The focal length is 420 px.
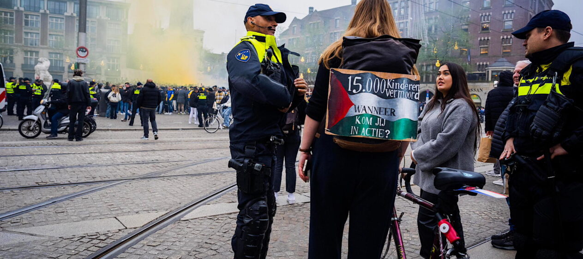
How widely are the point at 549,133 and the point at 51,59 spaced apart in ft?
235

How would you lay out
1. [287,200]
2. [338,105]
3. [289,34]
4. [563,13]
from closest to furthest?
[338,105], [563,13], [287,200], [289,34]

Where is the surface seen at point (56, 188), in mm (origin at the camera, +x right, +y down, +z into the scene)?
(-3091, 773, 5531)

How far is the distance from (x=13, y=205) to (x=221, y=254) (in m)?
2.80

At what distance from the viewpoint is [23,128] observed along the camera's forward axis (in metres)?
11.1

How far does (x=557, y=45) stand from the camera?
110 inches

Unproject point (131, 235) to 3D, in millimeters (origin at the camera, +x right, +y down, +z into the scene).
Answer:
(-1472, 969, 3871)

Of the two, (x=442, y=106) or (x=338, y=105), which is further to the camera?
(x=442, y=106)

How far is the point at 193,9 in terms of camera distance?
52.2 meters

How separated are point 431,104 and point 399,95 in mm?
1866

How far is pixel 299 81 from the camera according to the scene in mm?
2896

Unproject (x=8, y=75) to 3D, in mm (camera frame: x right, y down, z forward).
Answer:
(-39885, -7645, 59375)

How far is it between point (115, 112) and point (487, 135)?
1857 centimetres

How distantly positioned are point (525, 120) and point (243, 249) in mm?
2089

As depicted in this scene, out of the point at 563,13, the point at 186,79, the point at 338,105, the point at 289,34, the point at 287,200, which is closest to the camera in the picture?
the point at 338,105

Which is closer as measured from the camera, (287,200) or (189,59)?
(287,200)

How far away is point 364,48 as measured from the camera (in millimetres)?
2014

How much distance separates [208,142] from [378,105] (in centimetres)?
1030

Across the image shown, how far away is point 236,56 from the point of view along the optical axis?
2818mm

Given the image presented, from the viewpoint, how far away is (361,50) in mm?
2018

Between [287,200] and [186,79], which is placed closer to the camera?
[287,200]

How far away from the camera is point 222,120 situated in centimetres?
1712

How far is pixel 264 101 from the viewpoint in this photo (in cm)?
269
